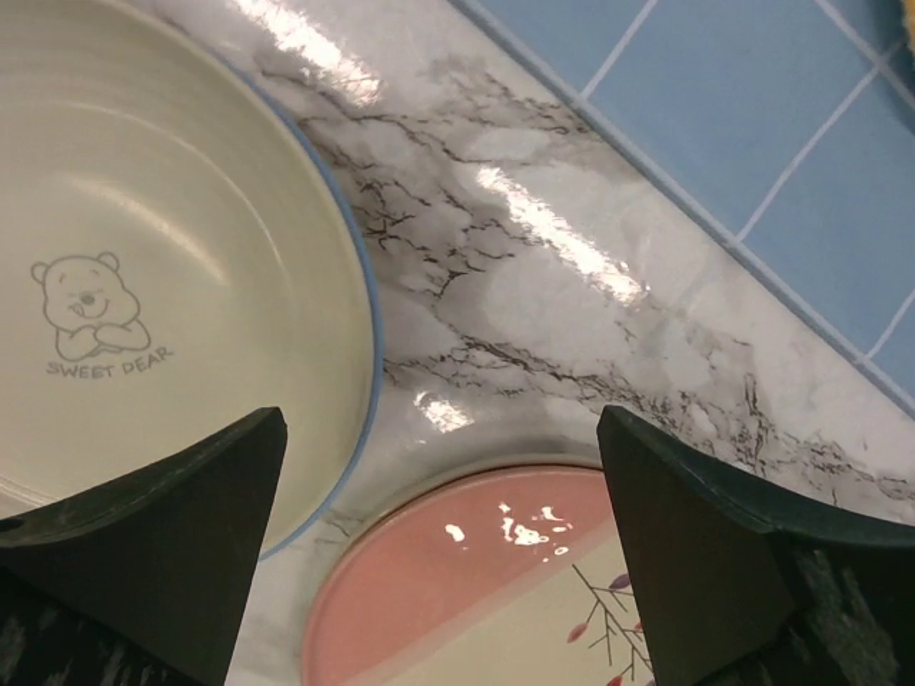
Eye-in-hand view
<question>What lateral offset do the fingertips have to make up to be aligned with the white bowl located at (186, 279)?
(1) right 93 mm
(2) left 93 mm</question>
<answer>(2)</answer>
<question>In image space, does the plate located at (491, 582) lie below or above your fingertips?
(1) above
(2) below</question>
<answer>(2)</answer>
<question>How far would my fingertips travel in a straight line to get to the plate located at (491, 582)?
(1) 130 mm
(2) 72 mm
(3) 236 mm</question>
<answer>(1)</answer>
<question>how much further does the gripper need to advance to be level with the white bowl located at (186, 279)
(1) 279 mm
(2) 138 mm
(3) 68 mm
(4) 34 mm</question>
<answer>(3)</answer>
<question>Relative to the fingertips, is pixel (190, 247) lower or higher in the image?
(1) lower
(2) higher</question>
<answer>(2)</answer>
